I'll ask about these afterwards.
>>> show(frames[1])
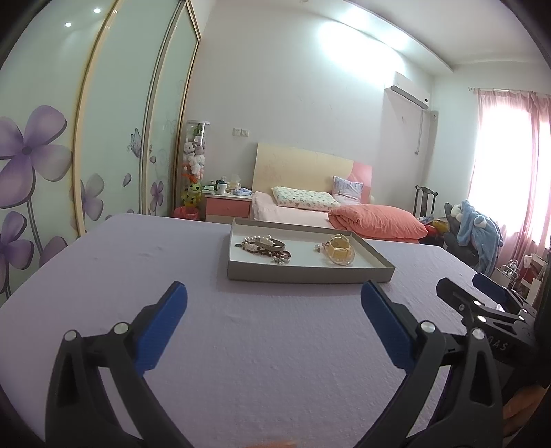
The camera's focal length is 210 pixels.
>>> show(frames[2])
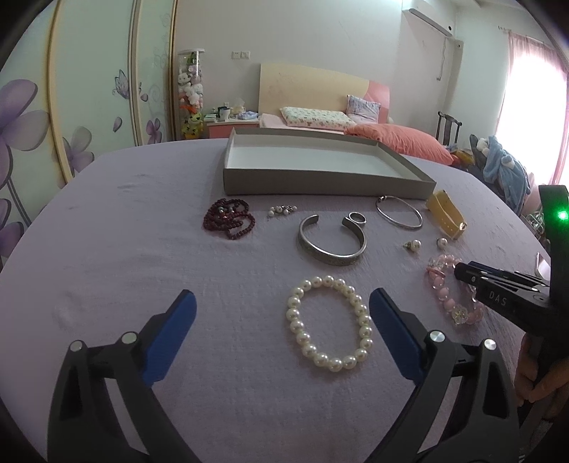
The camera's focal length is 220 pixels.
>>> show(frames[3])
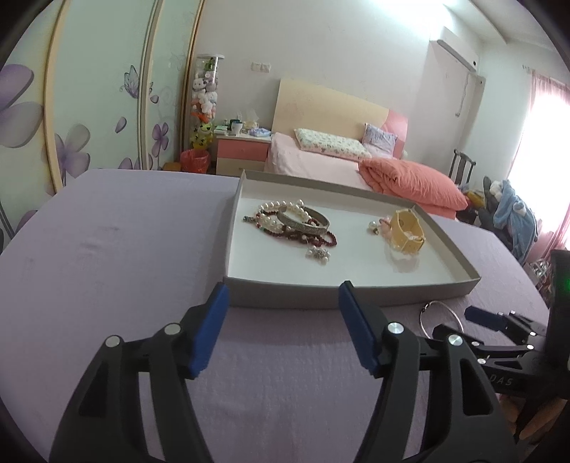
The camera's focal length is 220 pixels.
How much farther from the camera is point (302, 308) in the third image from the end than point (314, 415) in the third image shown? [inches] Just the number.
7.1
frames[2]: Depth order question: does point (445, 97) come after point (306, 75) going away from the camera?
Yes
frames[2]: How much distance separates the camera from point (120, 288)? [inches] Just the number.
5.5
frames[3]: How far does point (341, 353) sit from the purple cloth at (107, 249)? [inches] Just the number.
9.8
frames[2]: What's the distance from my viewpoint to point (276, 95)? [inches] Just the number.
72.8
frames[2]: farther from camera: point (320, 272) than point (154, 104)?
No
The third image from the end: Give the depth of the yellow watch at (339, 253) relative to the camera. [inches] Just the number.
16.8
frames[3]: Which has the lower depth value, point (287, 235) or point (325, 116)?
point (287, 235)
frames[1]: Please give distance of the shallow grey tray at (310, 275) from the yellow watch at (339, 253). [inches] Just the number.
4.6
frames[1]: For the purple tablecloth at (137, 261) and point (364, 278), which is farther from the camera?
point (364, 278)
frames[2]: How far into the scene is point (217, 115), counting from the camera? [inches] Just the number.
69.8
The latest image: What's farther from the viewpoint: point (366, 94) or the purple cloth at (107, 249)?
point (366, 94)
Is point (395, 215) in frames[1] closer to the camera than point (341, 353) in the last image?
No
